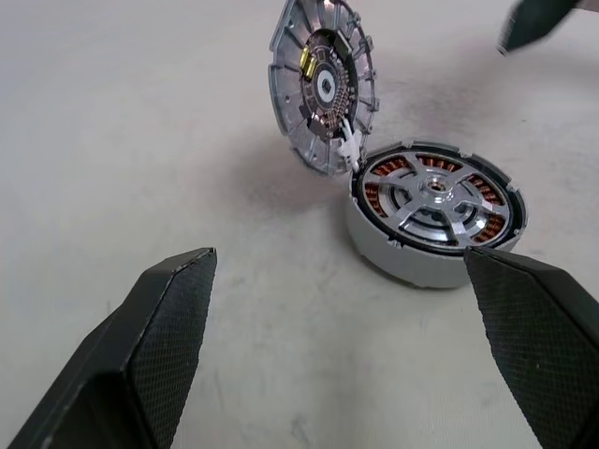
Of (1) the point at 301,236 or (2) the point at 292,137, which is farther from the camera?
(1) the point at 301,236

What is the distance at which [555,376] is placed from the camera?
6.7 centimetres

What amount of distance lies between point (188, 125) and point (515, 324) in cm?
23.1

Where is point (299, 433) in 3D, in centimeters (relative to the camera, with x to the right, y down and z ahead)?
(0.0, 7.3, 12.8)

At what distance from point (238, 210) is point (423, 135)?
14.8cm

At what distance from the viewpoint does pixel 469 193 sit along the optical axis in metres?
0.18

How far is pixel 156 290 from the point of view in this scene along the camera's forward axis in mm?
70

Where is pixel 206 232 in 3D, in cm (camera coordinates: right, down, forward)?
(-4.8, 0.3, 18.9)

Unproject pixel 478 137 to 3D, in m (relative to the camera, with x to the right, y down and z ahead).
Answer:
(0.130, -0.066, 0.263)

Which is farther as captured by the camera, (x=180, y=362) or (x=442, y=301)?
(x=442, y=301)

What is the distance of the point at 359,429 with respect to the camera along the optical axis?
129mm

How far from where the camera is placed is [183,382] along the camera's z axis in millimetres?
77

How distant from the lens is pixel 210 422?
129 mm

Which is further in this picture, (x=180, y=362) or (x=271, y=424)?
(x=271, y=424)

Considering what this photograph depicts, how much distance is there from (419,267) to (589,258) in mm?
106

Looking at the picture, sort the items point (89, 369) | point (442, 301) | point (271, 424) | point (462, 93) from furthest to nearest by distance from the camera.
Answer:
point (462, 93)
point (442, 301)
point (271, 424)
point (89, 369)

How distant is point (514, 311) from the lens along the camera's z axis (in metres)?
0.08

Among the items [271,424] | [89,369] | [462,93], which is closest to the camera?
[89,369]

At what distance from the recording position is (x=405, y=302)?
0.17 m

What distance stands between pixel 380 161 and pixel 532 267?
0.423ft

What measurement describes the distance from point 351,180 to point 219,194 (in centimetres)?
7.5

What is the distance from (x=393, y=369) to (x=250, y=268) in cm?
7.7

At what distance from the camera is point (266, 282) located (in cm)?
17.0
